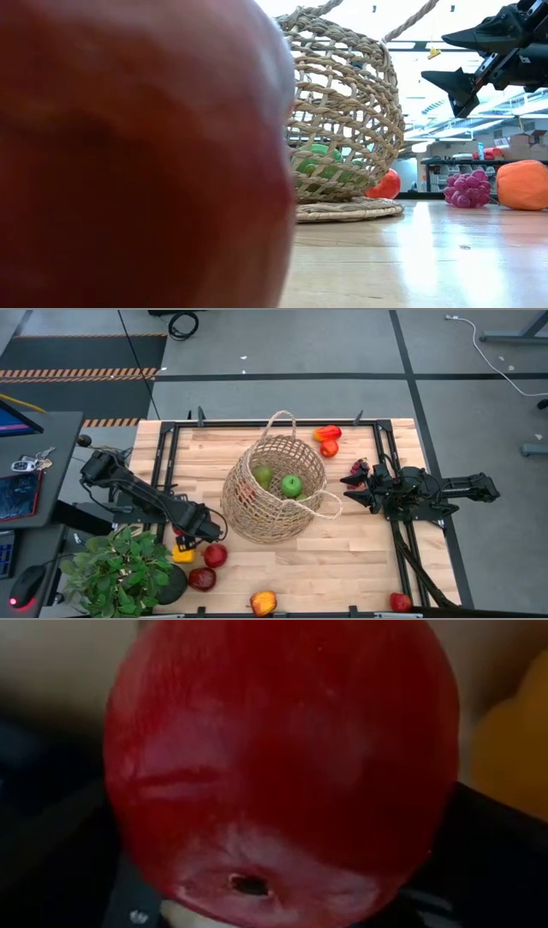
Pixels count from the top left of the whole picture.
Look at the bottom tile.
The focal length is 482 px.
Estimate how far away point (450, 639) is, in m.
0.15
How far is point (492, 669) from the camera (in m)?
0.15
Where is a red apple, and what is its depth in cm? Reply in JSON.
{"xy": [276, 746], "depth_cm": 7.8}
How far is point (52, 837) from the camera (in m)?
0.07
